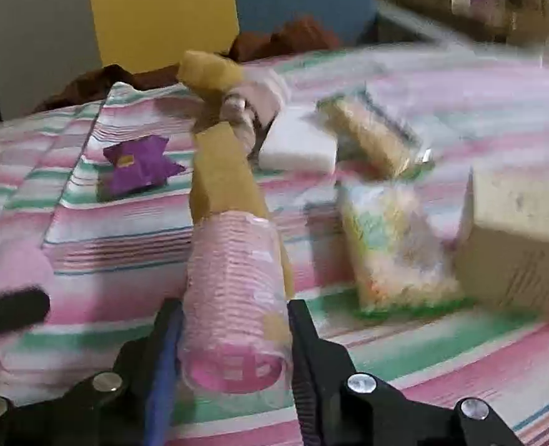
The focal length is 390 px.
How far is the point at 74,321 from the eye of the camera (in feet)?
0.598

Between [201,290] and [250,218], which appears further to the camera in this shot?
[250,218]

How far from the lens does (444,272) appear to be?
0.179 metres

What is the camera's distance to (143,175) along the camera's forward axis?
26.7 cm

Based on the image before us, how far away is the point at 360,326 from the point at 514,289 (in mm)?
82

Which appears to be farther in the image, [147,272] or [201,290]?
[147,272]

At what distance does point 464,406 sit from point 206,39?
0.981 m

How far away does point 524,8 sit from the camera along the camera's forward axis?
3.226 ft

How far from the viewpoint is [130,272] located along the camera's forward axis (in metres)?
0.213

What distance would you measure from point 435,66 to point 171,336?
496 millimetres

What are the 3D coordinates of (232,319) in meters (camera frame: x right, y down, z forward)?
(-0.012, 0.028, 0.108)

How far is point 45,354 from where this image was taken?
0.538 feet

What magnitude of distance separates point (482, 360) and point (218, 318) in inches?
5.11

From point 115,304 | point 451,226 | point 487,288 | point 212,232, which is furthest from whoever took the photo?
point 451,226

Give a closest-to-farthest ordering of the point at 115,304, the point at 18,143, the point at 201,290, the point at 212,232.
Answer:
the point at 201,290
the point at 212,232
the point at 115,304
the point at 18,143

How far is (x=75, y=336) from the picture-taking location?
17.4 centimetres

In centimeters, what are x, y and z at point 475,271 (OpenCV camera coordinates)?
(9.7, 2.4, 16.6)

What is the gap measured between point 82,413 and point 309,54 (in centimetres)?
50.4

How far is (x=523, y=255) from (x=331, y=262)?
0.106m

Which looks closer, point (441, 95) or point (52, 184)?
point (52, 184)

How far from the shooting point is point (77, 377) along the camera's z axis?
0.509 feet

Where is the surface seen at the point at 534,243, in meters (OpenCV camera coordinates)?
(0.121, 0.011, 0.147)

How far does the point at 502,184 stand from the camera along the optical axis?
0.582 ft
